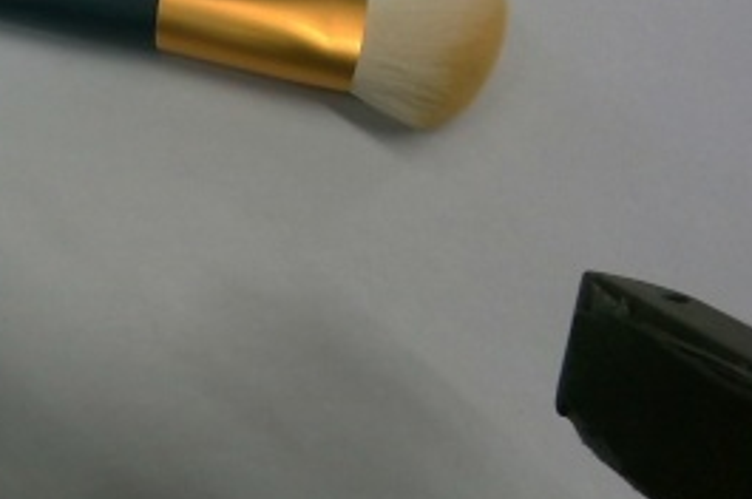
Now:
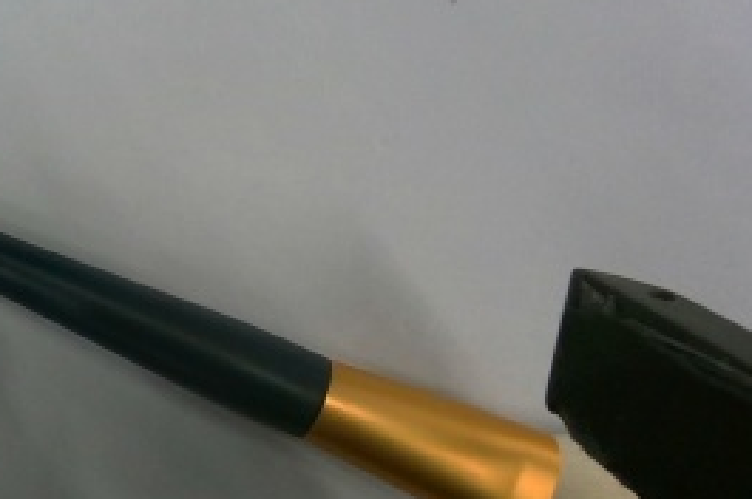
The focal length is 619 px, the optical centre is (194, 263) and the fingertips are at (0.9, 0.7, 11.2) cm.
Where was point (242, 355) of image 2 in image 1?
out of view
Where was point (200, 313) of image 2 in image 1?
out of view
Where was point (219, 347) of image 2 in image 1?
out of view
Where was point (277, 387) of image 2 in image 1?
out of view
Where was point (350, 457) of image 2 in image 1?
[192, 49]
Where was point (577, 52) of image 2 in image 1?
out of view
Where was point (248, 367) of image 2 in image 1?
out of view
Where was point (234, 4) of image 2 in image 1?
out of view
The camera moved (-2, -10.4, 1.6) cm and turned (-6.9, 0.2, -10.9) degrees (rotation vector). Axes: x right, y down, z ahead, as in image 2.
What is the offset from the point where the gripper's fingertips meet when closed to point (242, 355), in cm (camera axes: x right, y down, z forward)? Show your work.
In image 1: out of view, so can't triangulate
Depth ≈ 11.8 cm
Right of the camera = (x − centre x) × depth ÷ focal length = (242 − 194) × 11.8 ÷ 619 = 0.9 cm
Down from the camera = (y − centre y) × depth ÷ focal length = (355 − 263) × 11.8 ÷ 619 = 1.8 cm
Offset = (right, down, depth) − fingertips = (0.9, 1.8, 11.8) − (0.9, 0.7, 11.2) = (0.0, 1.1, 0.6) cm
Would the fingertips close on that exact spot? maybe
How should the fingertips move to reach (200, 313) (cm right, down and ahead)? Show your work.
In image 1: out of view, so can't triangulate
Depth ≈ 12.1 cm
Right of the camera = (x − centre x) × depth ÷ focal length = (200 − 194) × 12.1 ÷ 619 = 0.1 cm
Down from the camera = (y − centre y) × depth ÷ focal length = (313 − 263) × 12.1 ÷ 619 = 1.0 cm
Offset = (right, down, depth) − fingertips = (0.1, 1.0, 12.1) − (0.9, 0.7, 11.2) = (-0.8, 0.3, 0.9) cm
Would the fingertips close on that exact spot? maybe
